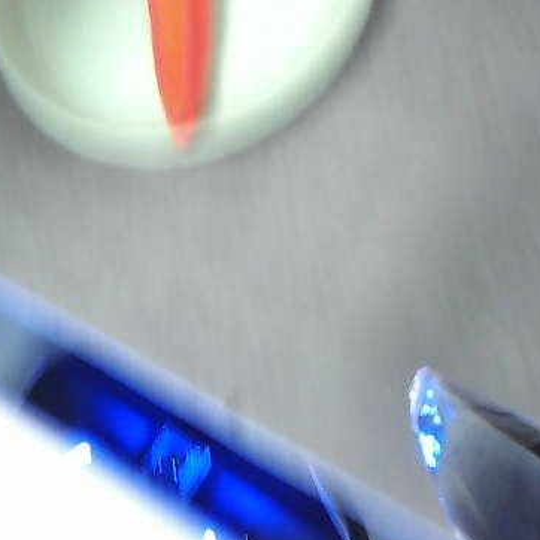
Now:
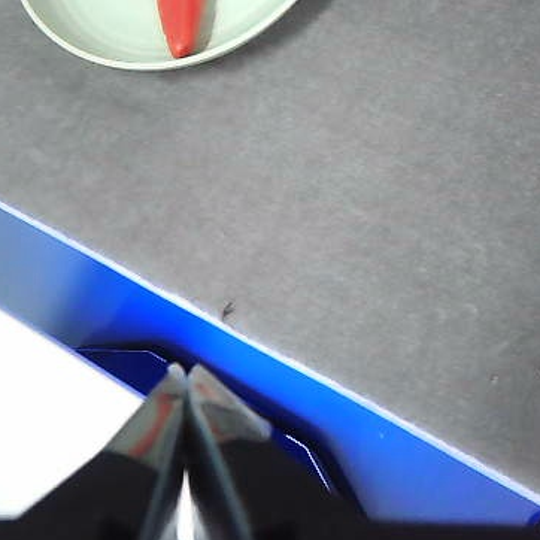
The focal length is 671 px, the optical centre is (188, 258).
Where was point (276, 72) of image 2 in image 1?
[290, 162]
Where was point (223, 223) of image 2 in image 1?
[231, 333]
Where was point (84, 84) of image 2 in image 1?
[76, 166]
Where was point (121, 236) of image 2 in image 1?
[119, 343]
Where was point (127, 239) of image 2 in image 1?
[125, 347]
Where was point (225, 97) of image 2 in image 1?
[234, 189]
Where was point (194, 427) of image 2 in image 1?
on the gripper
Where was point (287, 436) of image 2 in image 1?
hidden
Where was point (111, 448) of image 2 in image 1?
on the gripper
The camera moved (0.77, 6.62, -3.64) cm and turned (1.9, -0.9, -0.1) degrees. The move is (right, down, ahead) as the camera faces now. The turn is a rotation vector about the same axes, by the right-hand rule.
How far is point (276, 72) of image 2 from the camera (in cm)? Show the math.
Match in image 1: (290, 162)
Lens distortion: small
Without the rotation = (290, 162) rotated by (-1.9, 0.9, 0.1) degrees = (301, 185)
Parallax in y = 185 - 72 = 113 px
Pixels from centre = 185 - 258 = -73 px
Depth = (focal length * move down - pixels from centre * move ahead) / parallax = (671 * 6.62 - (-73) * (-3.64)) / 113 = (4442.02 - 265.72) / 113 = 4176.3 / 113 = 37.0 cm
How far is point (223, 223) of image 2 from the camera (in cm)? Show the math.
Match in image 1: (231, 333)
Lens distortion: small
Without the rotation = (231, 333) rotated by (-1.9, 0.9, 0.1) degrees = (242, 356)
Parallax in y = 356 - 223 = 133 px
Pixels from centre = 356 - 258 = 98 px
Depth = (focal length * move down - pixels from centre * move ahead) / parallax = (671 * 6.62 - 98 * (-3.64)) / 133 = (4442.02 - (-356.72)) / 133 = 4798.74 / 133 = 36.1 cm
